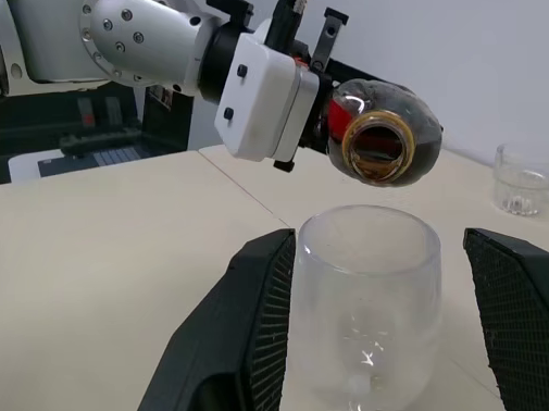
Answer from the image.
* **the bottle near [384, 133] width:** 52 mm
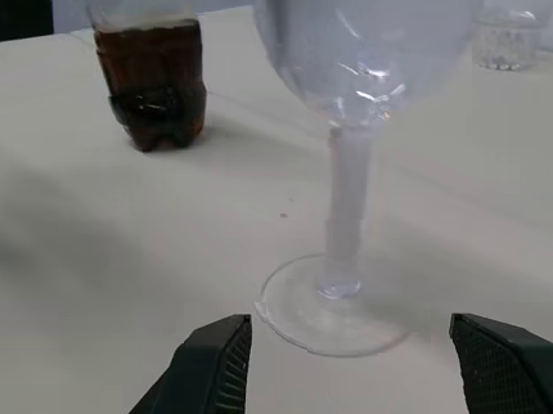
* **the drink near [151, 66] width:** 62 mm
